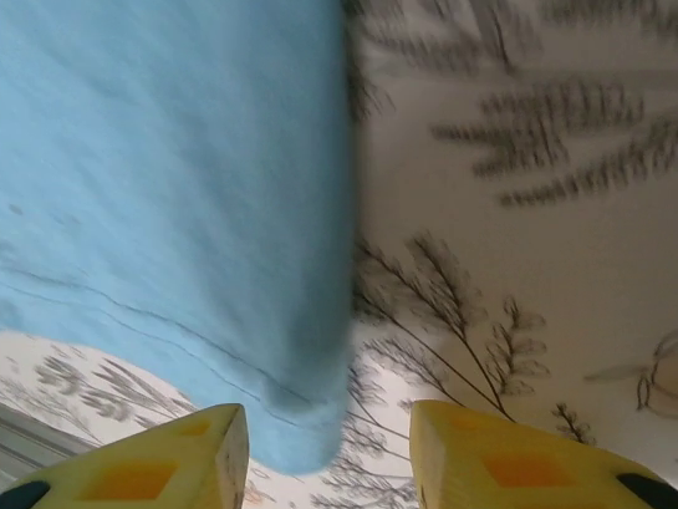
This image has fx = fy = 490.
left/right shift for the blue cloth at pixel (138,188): 1.5 inches to the left
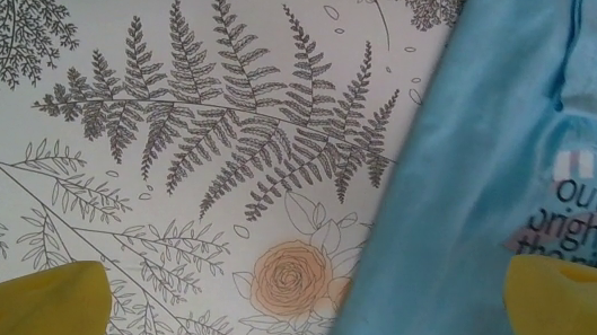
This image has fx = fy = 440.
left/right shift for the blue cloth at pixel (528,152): 4.9 inches to the right
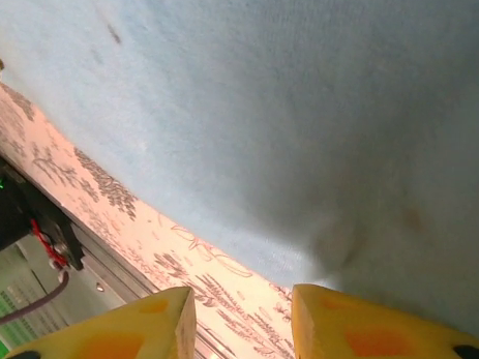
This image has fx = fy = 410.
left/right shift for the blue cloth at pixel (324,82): 0.6 inches to the right
